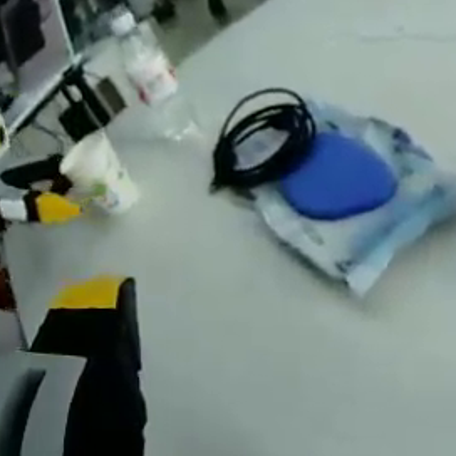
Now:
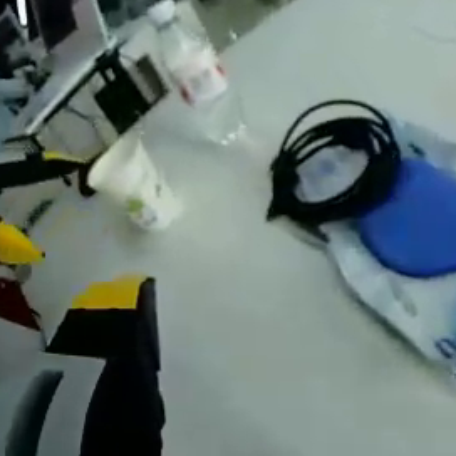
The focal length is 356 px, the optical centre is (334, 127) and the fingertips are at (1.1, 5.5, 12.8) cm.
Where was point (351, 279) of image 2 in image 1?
[273, 224]
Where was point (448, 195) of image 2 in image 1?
[355, 157]
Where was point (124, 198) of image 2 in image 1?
[91, 183]
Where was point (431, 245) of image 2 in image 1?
[338, 194]
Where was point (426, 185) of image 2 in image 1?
[338, 151]
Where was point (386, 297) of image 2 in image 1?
[299, 233]
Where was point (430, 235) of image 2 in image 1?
[337, 187]
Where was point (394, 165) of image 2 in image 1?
[311, 138]
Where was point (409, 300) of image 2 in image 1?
[318, 235]
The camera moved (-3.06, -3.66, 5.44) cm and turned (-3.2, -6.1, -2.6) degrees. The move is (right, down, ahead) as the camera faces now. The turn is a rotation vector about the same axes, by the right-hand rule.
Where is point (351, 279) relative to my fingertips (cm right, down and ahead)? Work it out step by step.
In image 1: (273, 224)
Lens distortion: too large to triangulate
Estimated depth ≈ 19.8 cm
Right of the camera ≈ 1.0 cm
Down from the camera ≈ 9.0 cm
Offset = (right, down, depth) − fingertips = (1.0, 9.0, 19.8) − (1.1, 5.5, 12.8) = (-0.1, 3.5, 7.0) cm
Is that point where the fingertips would close? no
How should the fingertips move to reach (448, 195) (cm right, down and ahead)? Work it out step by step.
In image 1: (355, 157)
Lens distortion: too large to triangulate
Estimated depth ≈ 22.4 cm
Right of the camera ≈ 7.6 cm
Down from the camera ≈ 4.5 cm
Offset = (right, down, depth) − fingertips = (7.6, 4.5, 22.4) − (1.1, 5.5, 12.8) = (6.5, -1.0, 9.6) cm
Is that point where the fingertips would close? no
